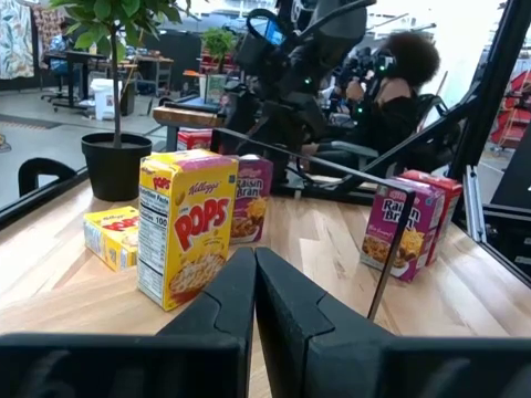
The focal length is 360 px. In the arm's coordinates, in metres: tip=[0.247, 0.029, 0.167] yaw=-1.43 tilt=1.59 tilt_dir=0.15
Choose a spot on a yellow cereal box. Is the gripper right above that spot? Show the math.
Yellow cereal box: pixel (186, 180)
Where the gripper would land: below the image
Offset right in the image ≈ -0.039 m
Offset up in the image ≈ 0.169 m
Image right, in the arm's axes = (cos(yaw), sin(yaw)) = (cos(-1.43), sin(-1.43)) = (0.140, -0.990)
Image up, in the arm's axes = (-sin(yaw), cos(yaw)) = (0.990, 0.140)
Move = offset right · image right + offset up · image up = -0.039 · (0.140, -0.990) + 0.169 · (0.990, 0.140) = (0.162, 0.062) m
Goal = tip + move = (0.247, 0.029) + (0.162, 0.062) = (0.409, 0.091) m
Length of the move = √(0.162² + 0.062²) = 0.173 m
Lined up (within 0.02 m)? 0.173 ≥ 0.02, so no
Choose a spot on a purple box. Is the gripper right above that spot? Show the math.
Purple box: pixel (425, 216)
Where the gripper would land: below the image
Offset right in the image ≈ 0.253 m
Offset up in the image ≈ 0.331 m
Image right, in the arm's axes = (cos(yaw), sin(yaw)) = (cos(-1.43), sin(-1.43)) = (0.140, -0.990)
Image up, in the arm's axes = (-sin(yaw), cos(yaw)) = (0.990, 0.140)
Move = offset right · image right + offset up · image up = 0.253 · (0.140, -0.990) + 0.331 · (0.990, 0.140) = (0.363, -0.204) m
Goal = tip + move = (0.247, 0.029) + (0.363, -0.204) = (0.610, -0.175) m
Length of the move = √(0.363² + (-0.204)²) = 0.416 m
Lined up (within 0.02 m)? 0.416 ≥ 0.02, so no
